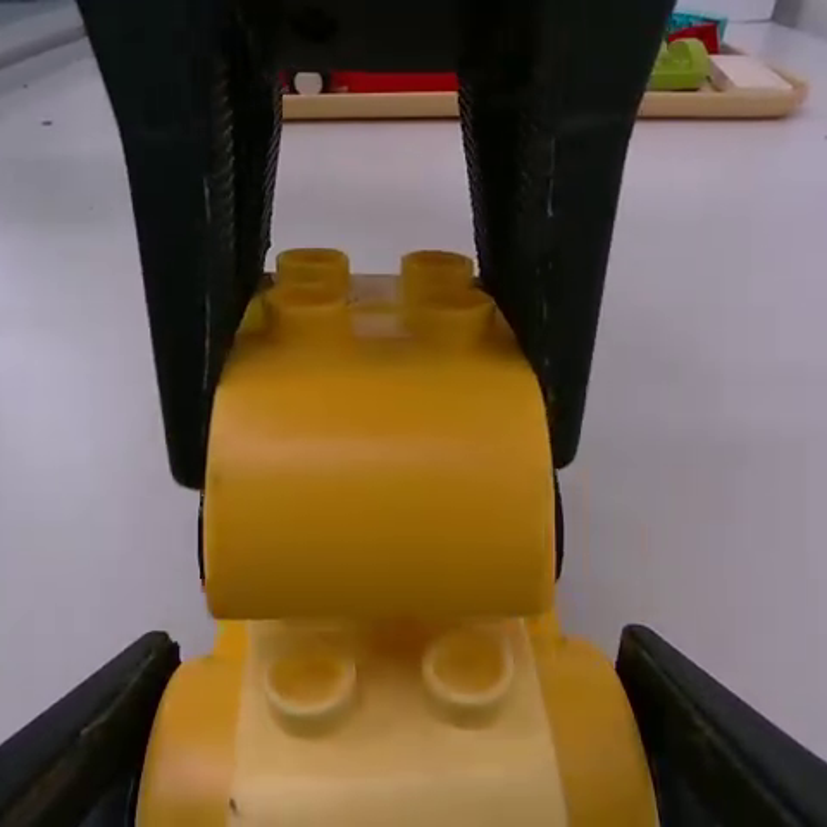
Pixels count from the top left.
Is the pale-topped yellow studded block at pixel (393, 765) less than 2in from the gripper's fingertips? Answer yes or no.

yes

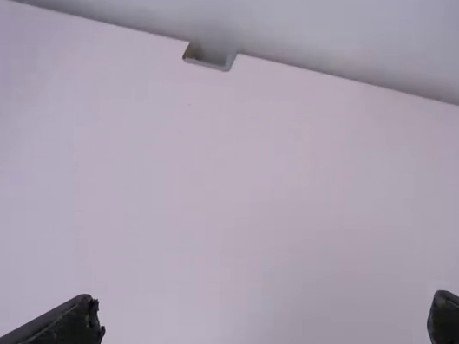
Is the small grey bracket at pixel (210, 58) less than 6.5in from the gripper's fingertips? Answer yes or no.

no

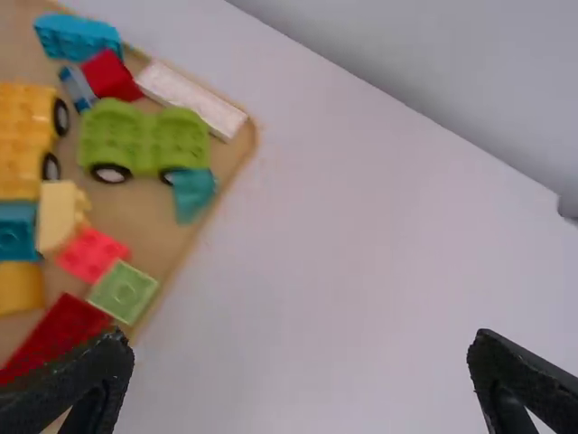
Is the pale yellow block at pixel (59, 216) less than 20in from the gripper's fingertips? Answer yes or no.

yes

